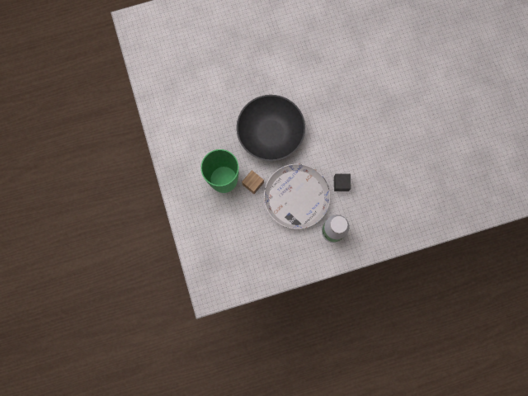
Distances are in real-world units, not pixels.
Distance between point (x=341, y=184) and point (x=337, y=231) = 0.12 meters
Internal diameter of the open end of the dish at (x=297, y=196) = 0.12 meters
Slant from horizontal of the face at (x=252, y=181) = 0°
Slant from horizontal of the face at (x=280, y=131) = 0°
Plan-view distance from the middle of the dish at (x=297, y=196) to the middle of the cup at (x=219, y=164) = 0.15 meters
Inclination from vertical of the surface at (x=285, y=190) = 90°
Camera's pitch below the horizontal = 80°
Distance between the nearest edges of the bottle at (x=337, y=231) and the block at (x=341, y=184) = 0.06 meters
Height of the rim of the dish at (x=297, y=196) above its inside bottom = 0.02 meters
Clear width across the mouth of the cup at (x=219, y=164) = 0.06 meters
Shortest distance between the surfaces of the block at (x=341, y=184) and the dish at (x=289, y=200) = 0.01 meters
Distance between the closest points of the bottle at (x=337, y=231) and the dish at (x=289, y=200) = 0.01 meters
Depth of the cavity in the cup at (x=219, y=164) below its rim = 0.10 meters
